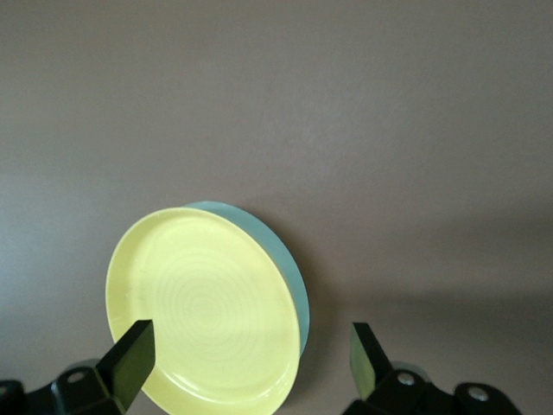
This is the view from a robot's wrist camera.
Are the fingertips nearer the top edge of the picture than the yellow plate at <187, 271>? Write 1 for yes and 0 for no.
0

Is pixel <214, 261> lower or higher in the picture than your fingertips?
higher

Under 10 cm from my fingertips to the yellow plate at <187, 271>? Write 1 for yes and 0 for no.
0

